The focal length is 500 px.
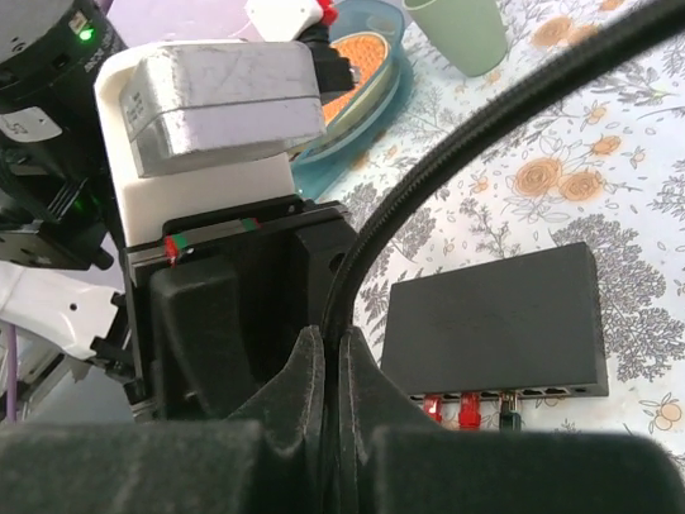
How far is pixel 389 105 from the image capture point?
59.5 centimetres

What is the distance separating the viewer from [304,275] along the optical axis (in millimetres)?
163

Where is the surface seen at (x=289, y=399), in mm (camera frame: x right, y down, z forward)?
(-10, 26, 89)

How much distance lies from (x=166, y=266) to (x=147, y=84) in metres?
0.06

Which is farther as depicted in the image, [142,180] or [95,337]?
[95,337]

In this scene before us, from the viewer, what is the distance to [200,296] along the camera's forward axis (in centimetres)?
14.2

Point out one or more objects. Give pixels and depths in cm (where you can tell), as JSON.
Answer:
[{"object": "black cable", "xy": [439, 155]}, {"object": "switch", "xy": [498, 318], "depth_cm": 34.7}]

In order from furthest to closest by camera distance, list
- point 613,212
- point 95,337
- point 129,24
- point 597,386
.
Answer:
point 129,24
point 95,337
point 613,212
point 597,386

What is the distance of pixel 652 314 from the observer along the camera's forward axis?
0.31 metres

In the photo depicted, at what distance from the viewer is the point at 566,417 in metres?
0.31

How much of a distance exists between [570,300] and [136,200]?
274 mm

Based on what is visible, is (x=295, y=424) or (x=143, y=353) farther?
(x=143, y=353)

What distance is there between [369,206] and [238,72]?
43.5 cm

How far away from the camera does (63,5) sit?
0.16 m

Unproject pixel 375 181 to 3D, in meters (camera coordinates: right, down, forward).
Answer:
(0.037, -0.084, 0.562)

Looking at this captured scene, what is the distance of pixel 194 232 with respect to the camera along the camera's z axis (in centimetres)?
15.5

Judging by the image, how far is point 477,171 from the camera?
0.47 m

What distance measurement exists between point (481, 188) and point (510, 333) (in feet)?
0.54
